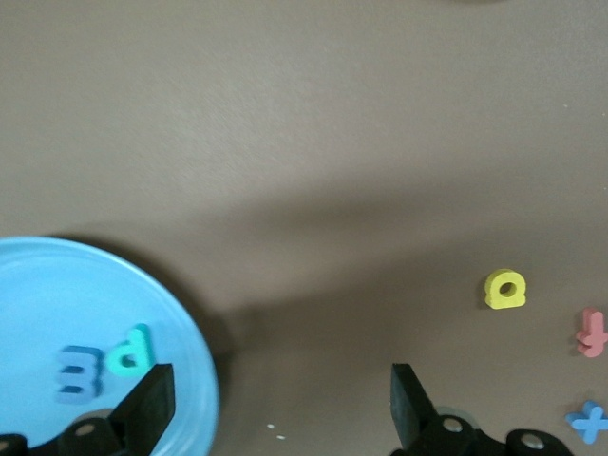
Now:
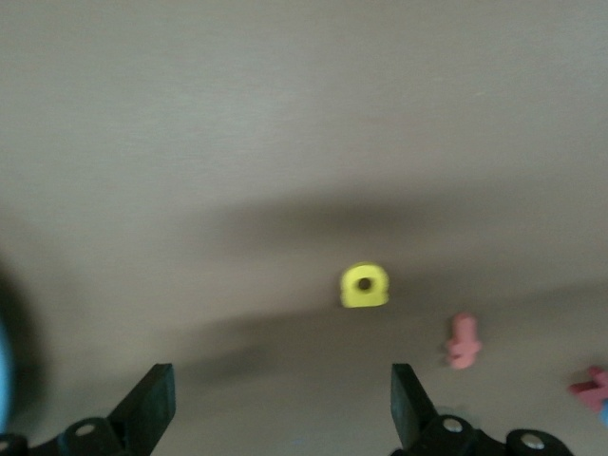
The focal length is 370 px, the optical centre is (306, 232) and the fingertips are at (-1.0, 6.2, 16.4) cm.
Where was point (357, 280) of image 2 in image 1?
[500, 285]
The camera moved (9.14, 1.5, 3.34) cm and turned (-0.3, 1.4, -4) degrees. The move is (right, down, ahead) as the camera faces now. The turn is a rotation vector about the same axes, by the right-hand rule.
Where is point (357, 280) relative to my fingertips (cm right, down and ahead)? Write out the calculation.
Same point in image 1: (500, 285)
Lens distortion: small
Corrected for the turn = (500, 285) rotated by (0.3, -1.4, 4) degrees = (484, 295)
Shift in x = 484 − 357 = 127 px
Pixels from centre = 484 − 306 = 178 px
Depth = (focal length × move right − pixels from centre × move ahead) / shift = (370 × 9.14 − 178 × 3.34) / 127 = (3381.8 − 594.52) / 127 = 2787.28 / 127 = 21.9 cm
Right of the camera = (x − centre x) × depth / focal length = (357 − 306) × 21.9 / 370 = 3.0 cm
Down from the camera = (y − centre y) × depth / focal length = (280 − 232) × 21.9 / 370 = 2.8 cm
Offset = (right, down, depth) − fingertips = (3.0, 2.8, 21.9) − (-1.0, 6.2, 16.4) = (4.0, -3.4, 5.5) cm
Between the fingers? no
